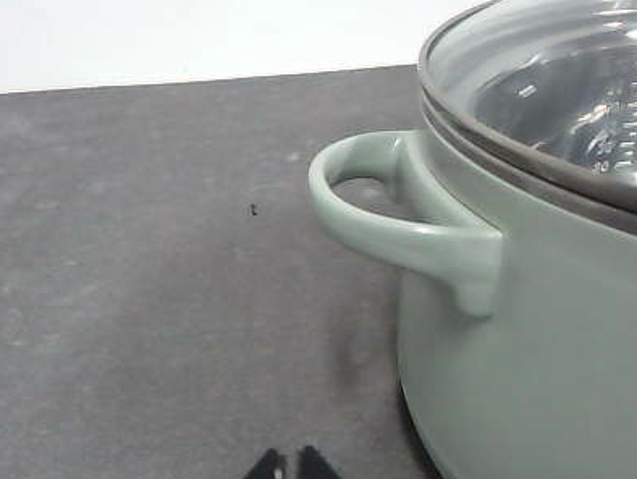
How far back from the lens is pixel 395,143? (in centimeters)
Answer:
23.7 centimeters
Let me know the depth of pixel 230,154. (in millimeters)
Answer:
570 millimeters
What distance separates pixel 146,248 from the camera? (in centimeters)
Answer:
44.5 centimeters
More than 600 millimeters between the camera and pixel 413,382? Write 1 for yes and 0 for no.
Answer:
0
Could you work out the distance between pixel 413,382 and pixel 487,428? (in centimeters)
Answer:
5.1 centimeters
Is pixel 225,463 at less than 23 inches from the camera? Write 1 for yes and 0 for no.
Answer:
1
